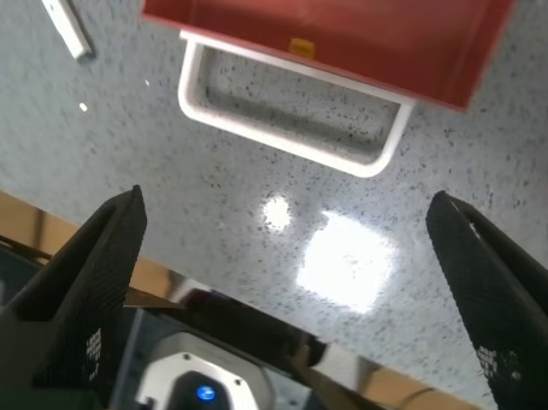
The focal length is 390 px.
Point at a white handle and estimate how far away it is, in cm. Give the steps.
Pixel: (300, 146)
Opposite edges: (181, 72), (398, 141)
Size in the image = √((398 - 181)² + (141 - 72)²) = 228 px
Actual size ≈ 14.8 cm
Distance from the camera = focal length × actual size / size in the image = 390 × 14.8 / 228 = 25.3 cm
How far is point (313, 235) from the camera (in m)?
0.305
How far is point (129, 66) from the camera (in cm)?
31.3
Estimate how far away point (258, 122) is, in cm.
29.5
